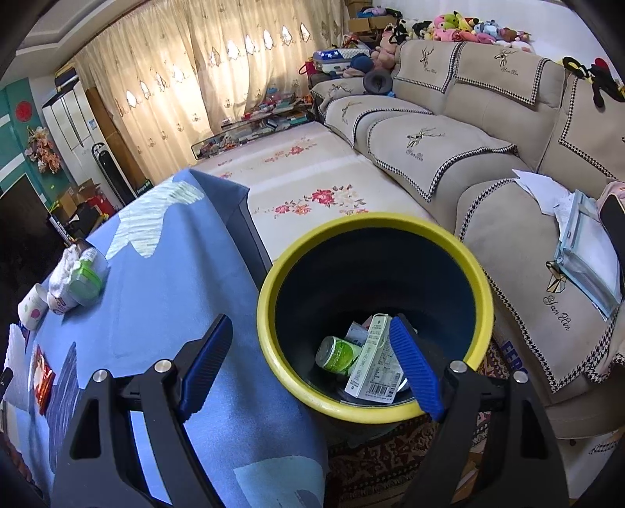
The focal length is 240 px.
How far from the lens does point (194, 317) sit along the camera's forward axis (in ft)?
0.598

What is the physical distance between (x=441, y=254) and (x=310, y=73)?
2.448 metres

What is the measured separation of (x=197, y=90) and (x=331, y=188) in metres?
2.067

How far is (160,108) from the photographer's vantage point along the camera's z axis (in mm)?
1850

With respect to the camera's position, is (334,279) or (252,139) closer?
(334,279)

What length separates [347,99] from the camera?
1402 mm

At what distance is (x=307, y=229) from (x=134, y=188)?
226.4 centimetres

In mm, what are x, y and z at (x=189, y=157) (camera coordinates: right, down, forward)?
(-1385, -1127, 2333)

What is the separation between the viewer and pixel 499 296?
1.734 ft

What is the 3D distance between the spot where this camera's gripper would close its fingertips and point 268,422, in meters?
0.082

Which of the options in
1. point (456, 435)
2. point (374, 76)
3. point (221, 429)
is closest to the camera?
point (456, 435)

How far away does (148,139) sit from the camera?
2001 millimetres

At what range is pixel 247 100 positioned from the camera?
2136mm

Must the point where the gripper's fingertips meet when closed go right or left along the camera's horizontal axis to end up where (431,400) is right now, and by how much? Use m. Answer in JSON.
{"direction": "right", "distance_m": 0.040}

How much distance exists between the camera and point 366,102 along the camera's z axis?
1272mm

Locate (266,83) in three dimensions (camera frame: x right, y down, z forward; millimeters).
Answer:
(-471, -1851, 2057)

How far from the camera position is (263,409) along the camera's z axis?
140 mm

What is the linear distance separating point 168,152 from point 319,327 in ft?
9.140

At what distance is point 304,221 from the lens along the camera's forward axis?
1053 millimetres

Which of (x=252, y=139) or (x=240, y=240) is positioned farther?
(x=252, y=139)

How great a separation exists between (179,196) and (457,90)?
149.8 cm

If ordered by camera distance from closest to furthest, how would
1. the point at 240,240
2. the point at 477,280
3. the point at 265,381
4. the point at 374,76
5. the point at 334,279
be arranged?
the point at 265,381, the point at 477,280, the point at 334,279, the point at 240,240, the point at 374,76

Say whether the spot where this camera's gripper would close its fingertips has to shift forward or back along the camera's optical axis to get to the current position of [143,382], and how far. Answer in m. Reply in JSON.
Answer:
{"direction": "back", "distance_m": 0.072}

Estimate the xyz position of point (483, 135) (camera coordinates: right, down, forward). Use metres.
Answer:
(0.782, -0.549, 0.774)

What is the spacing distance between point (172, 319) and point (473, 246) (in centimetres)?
75.8

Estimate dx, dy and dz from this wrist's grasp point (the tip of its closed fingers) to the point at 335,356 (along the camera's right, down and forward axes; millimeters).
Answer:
(32, 97, 168)
